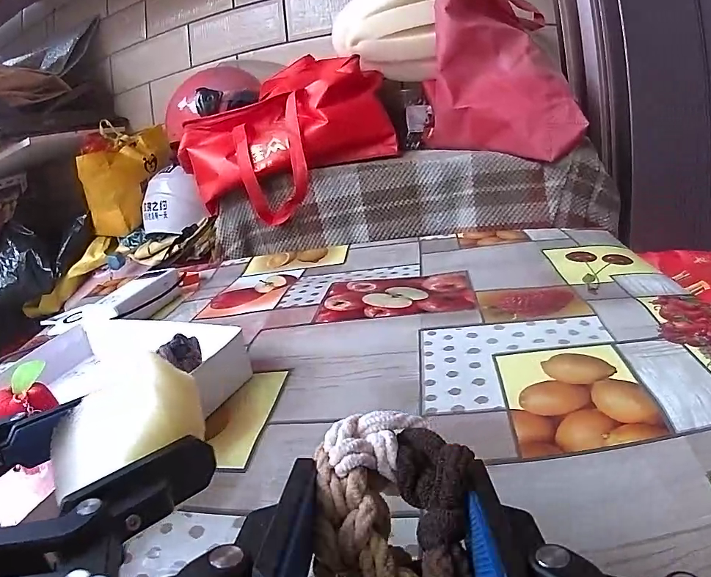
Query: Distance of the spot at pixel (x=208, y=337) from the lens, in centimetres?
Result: 35.0 centimetres.
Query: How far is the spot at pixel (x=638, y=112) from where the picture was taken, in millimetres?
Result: It's 623 millimetres away.
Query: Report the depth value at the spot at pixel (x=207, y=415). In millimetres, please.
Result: Somewhere near 306 millimetres.
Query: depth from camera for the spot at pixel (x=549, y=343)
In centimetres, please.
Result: The spot at pixel (x=549, y=343) sits about 33.1 centimetres away.
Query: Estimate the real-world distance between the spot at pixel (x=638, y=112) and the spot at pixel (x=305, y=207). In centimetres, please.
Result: It's about 61.7 centimetres.
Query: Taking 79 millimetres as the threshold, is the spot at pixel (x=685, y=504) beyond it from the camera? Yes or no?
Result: Yes
